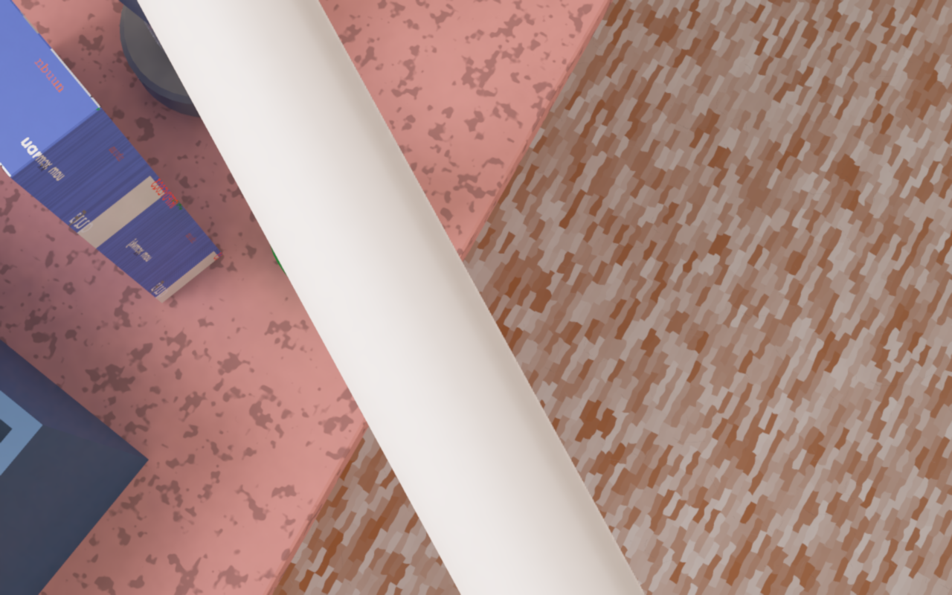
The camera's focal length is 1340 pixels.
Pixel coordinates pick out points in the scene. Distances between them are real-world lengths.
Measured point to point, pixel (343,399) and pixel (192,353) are 107mm apart.
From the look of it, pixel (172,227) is 814mm from the camera.
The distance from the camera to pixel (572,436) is 1567mm.
